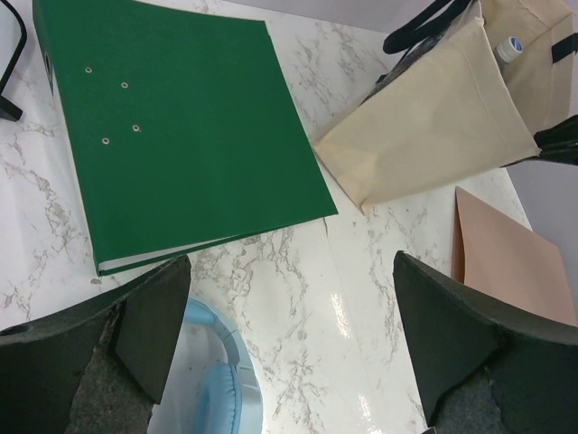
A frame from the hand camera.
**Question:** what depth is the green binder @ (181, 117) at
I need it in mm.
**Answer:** 399 mm.

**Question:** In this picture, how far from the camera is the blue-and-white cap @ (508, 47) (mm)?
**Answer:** 429 mm.

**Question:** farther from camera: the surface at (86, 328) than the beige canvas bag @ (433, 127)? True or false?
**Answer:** False.

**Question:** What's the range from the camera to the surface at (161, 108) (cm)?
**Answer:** 39.0 cm.

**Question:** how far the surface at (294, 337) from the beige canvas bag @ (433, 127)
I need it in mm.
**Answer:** 302 mm.

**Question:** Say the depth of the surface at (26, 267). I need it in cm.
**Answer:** 34.3 cm.

